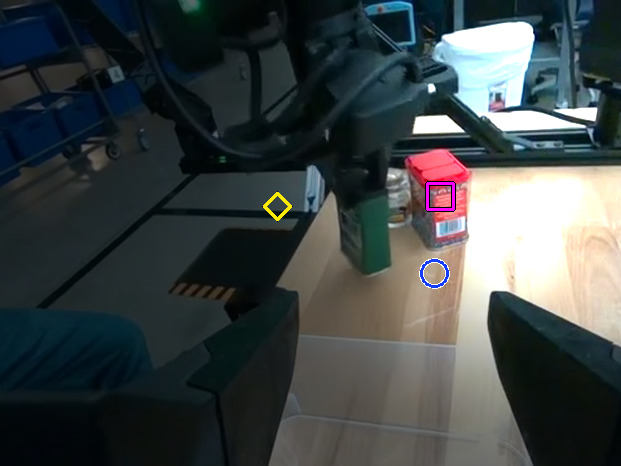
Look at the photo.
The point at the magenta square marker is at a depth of 0.39 m.
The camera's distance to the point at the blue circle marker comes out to 0.40 m.
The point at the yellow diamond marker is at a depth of 2.33 m.
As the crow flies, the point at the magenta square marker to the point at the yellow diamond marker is 1.97 m.
